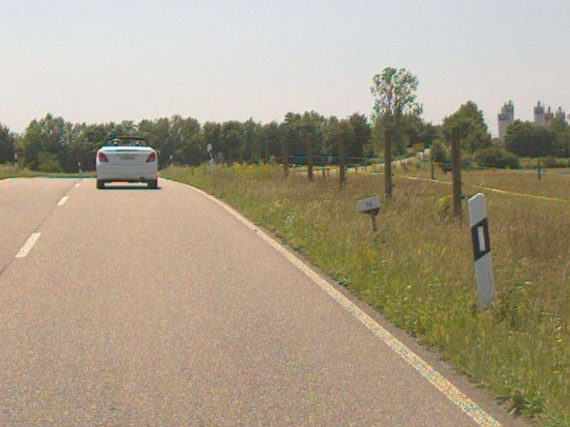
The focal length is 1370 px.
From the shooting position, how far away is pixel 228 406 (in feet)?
24.4

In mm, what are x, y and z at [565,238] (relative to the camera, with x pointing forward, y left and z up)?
(14170, -2800, -232)

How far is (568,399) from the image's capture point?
722 cm

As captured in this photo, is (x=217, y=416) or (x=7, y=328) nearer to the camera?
(x=217, y=416)

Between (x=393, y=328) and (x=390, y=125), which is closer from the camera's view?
(x=393, y=328)

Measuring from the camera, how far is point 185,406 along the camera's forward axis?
7421mm

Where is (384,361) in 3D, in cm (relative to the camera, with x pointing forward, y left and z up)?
(904, -63, -91)

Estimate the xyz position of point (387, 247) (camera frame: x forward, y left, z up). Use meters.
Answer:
(14.63, -1.07, -0.33)

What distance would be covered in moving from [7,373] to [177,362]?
1107 mm

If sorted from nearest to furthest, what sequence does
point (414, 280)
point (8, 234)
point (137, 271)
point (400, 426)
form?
point (400, 426) < point (414, 280) < point (137, 271) < point (8, 234)

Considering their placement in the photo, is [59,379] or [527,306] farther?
[527,306]

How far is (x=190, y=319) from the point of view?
10.6 metres

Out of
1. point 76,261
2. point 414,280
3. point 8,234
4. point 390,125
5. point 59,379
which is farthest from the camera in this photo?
point 390,125

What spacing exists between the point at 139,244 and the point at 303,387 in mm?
9391

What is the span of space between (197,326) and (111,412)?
3086mm

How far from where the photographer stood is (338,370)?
8.58 metres

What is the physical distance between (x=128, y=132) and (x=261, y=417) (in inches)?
1236

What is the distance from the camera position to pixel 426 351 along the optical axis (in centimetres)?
945

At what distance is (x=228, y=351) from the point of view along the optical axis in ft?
30.3

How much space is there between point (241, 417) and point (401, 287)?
15.2ft

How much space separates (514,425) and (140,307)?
15.5 feet

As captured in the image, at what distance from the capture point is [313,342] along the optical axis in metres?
9.65

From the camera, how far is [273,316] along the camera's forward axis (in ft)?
35.6
